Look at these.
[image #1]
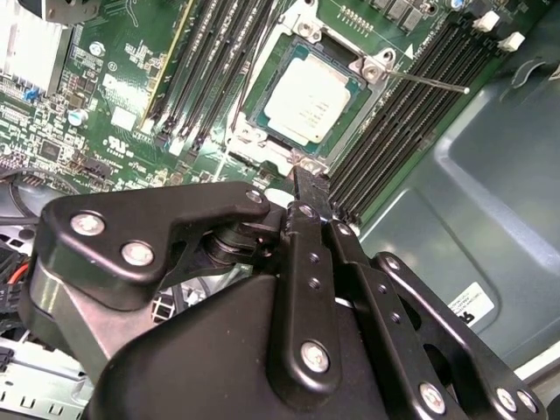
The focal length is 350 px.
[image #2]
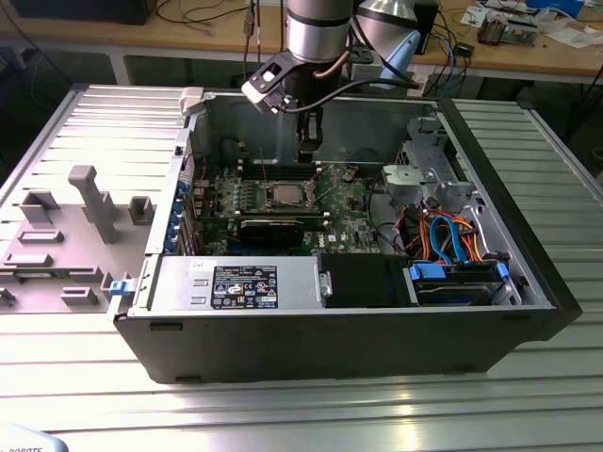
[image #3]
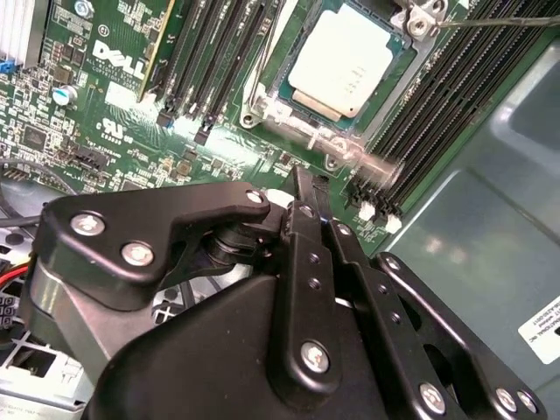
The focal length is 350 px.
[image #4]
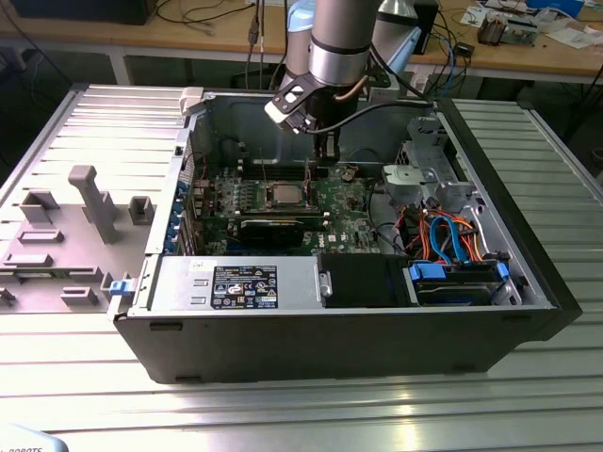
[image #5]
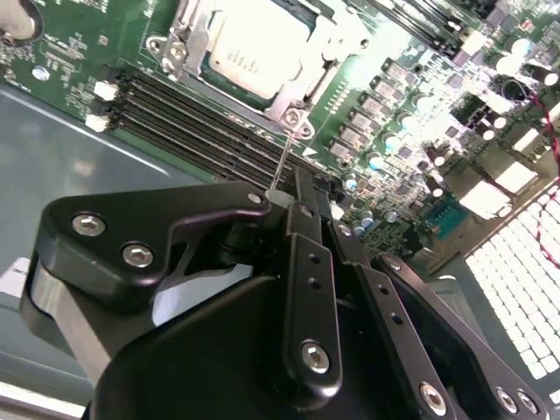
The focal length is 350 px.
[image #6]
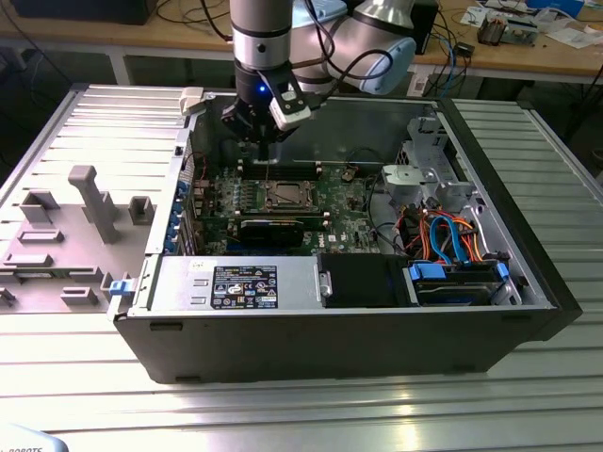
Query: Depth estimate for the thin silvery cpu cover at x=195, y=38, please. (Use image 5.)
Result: 17.3 cm.
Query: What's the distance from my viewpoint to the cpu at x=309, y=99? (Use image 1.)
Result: 20.9 cm.
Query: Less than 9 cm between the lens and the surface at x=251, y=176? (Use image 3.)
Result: No.
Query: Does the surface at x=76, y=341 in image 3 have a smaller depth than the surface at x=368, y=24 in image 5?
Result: Yes.
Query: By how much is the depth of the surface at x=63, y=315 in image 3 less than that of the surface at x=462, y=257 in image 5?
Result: 14.0 cm.
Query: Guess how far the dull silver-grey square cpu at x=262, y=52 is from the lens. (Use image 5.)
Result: 17.5 cm.
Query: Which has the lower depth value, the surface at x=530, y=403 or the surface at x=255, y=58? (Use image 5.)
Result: The surface at x=530, y=403.
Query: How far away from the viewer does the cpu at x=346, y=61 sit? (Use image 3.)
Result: 17.1 cm.
